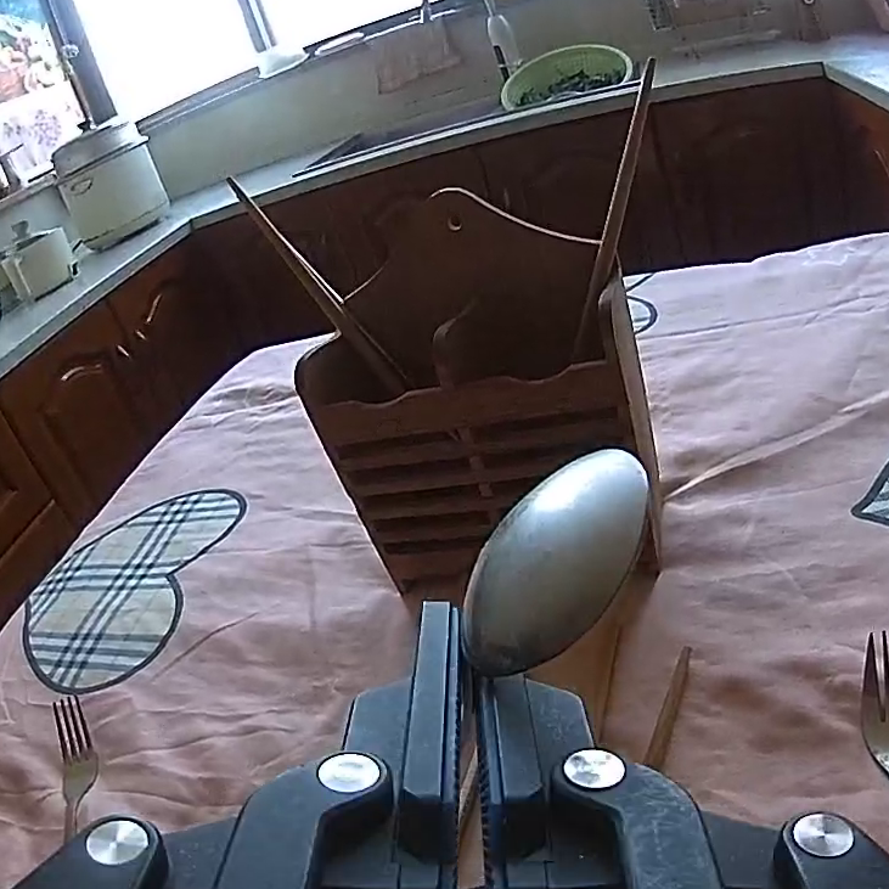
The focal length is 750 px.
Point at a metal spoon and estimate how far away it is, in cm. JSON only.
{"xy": [551, 569], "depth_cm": 10.0}
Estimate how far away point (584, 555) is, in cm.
10.0
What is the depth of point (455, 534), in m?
0.370
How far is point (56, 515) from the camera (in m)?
1.216
